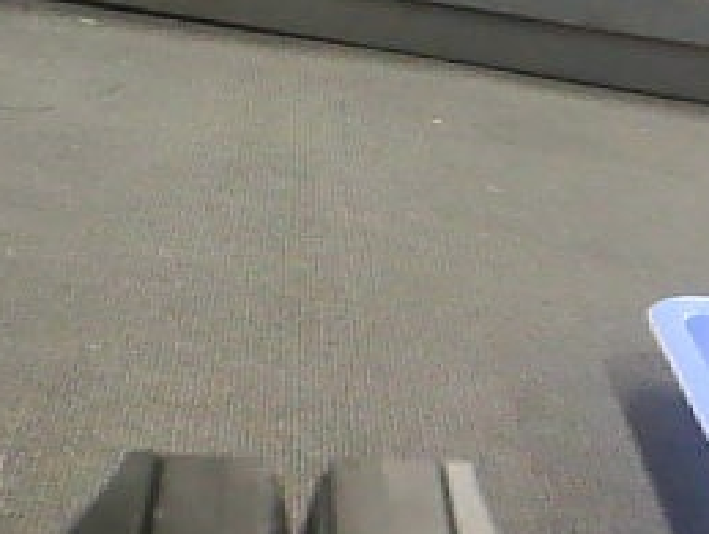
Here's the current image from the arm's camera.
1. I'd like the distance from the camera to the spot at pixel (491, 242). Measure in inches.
About 26.5 inches
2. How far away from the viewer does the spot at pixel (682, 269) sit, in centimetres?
About 69.1 centimetres
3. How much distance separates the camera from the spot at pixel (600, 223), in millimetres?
About 730 millimetres
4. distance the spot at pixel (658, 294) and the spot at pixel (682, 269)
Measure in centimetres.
About 4.8 centimetres
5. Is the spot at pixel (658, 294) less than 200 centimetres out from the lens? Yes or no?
Yes
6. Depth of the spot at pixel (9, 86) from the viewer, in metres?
About 0.770 metres
